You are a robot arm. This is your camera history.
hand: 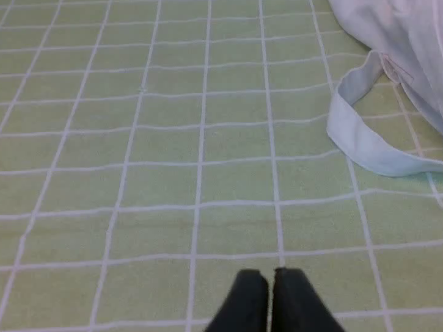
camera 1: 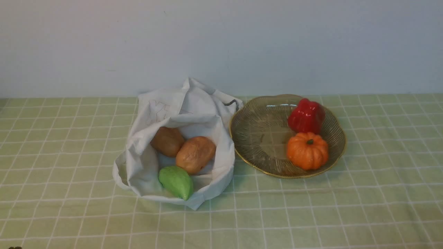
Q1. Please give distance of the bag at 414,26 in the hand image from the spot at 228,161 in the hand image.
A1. distance from the bag at 414,26 in the hand image to the spot at 228,161 in the hand image is roughly 13.5 cm

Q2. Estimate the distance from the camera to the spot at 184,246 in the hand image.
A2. Along the camera's viewing axis, the spot at 184,246 in the hand image is 30.0 cm out.

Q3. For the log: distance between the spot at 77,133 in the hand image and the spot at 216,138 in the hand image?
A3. The distance from the spot at 77,133 in the hand image to the spot at 216,138 in the hand image is 9.4 cm.

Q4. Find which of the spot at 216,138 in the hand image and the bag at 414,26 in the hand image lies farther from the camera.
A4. When the spot at 216,138 in the hand image and the bag at 414,26 in the hand image are compared by camera distance, the farther is the spot at 216,138 in the hand image.

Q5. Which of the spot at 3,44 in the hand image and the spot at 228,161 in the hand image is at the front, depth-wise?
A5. Between the spot at 3,44 in the hand image and the spot at 228,161 in the hand image, the one more in the foreground is the spot at 228,161 in the hand image.

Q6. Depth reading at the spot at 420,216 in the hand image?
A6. Seen from the camera, the spot at 420,216 in the hand image lies at a depth of 30.0 cm.

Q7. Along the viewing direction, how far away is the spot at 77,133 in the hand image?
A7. The spot at 77,133 in the hand image lies at roughly 38.0 cm from the camera.

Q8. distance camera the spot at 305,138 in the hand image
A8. Along the camera's viewing axis, the spot at 305,138 in the hand image is 35.8 cm out.

